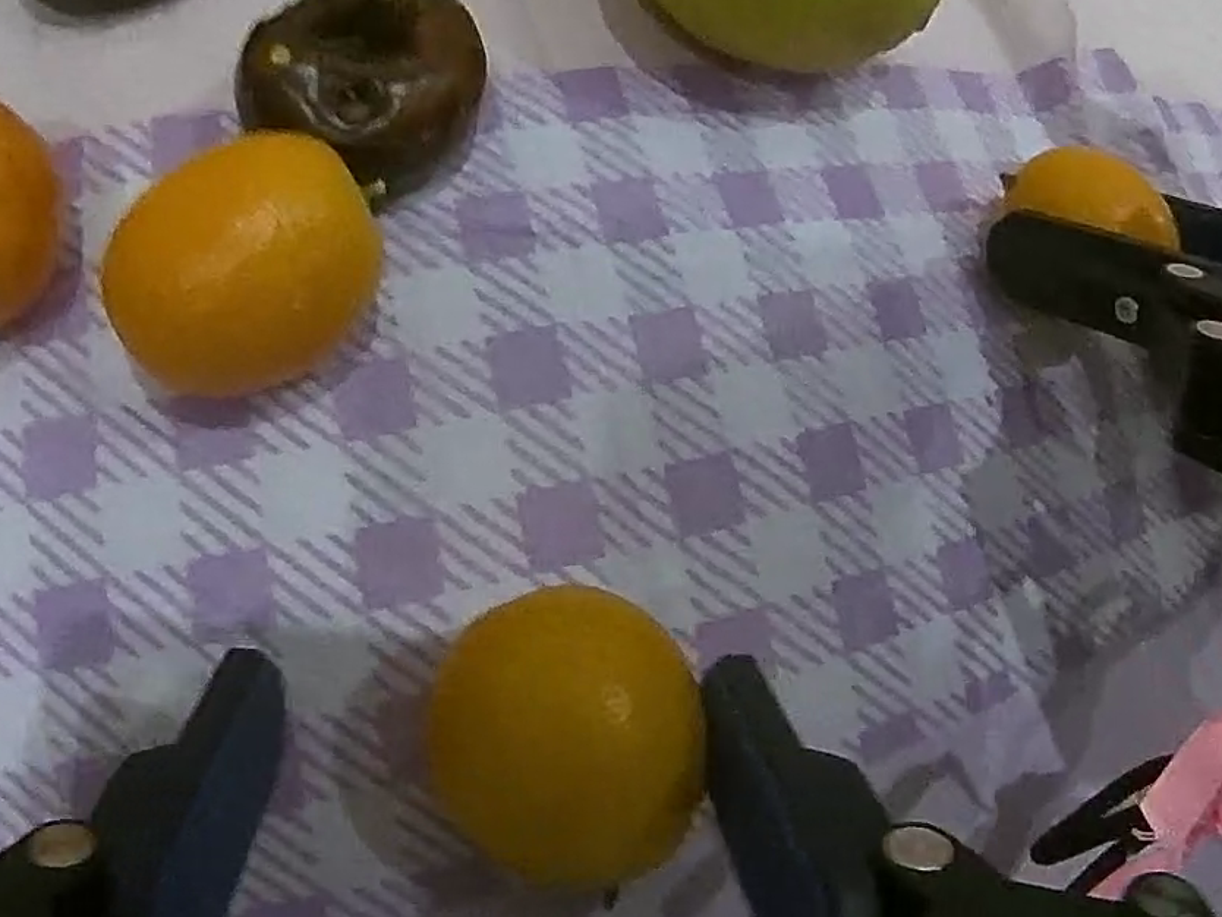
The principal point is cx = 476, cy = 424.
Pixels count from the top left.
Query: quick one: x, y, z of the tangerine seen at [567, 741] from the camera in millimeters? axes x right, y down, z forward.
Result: (9, 35, 100)
